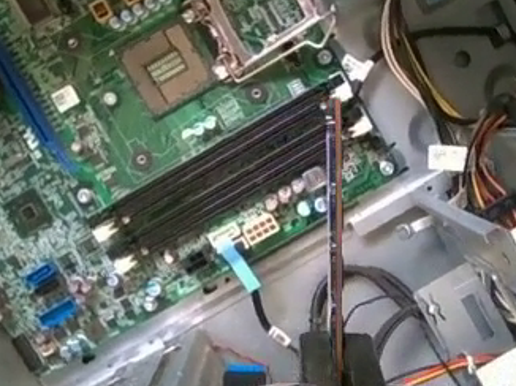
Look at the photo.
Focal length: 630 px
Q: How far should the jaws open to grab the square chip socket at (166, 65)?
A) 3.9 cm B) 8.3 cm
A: A)
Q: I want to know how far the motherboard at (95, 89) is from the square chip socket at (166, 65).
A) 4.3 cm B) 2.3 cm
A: A)
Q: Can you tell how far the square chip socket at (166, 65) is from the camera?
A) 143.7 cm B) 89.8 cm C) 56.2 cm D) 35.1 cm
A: D)
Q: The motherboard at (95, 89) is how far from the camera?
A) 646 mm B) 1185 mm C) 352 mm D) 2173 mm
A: C)
